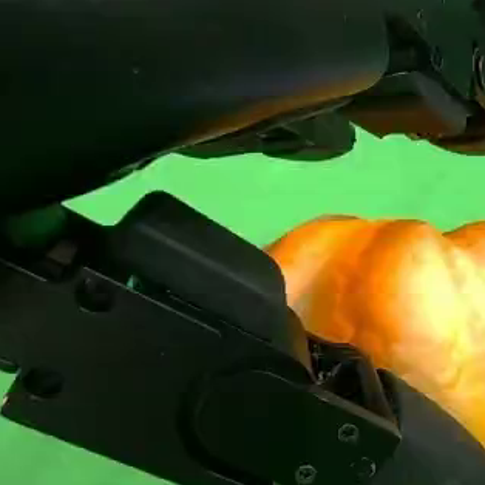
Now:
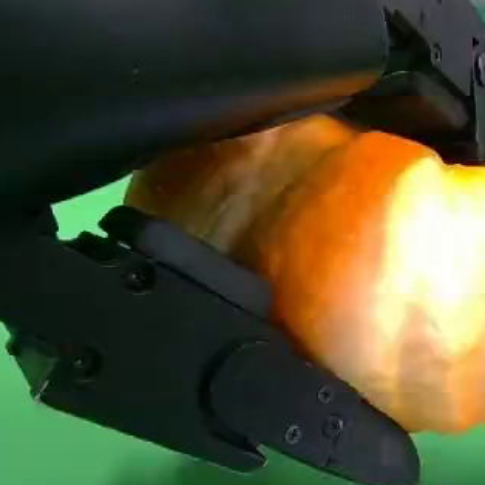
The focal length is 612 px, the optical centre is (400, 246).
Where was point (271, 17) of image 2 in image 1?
on the gripper
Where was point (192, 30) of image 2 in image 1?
on the gripper
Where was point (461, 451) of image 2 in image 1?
out of view
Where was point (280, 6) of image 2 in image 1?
on the gripper
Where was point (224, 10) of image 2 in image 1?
on the gripper
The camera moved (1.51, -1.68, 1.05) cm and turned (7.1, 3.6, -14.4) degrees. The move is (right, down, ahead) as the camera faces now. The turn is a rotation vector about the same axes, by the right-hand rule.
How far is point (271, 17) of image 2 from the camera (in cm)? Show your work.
Match in image 1: it moves with the camera, so can't triangulate
Depth ≈ 7.1 cm
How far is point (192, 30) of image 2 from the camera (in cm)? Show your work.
Match in image 1: it moves with the camera, so can't triangulate
Depth ≈ 6.3 cm
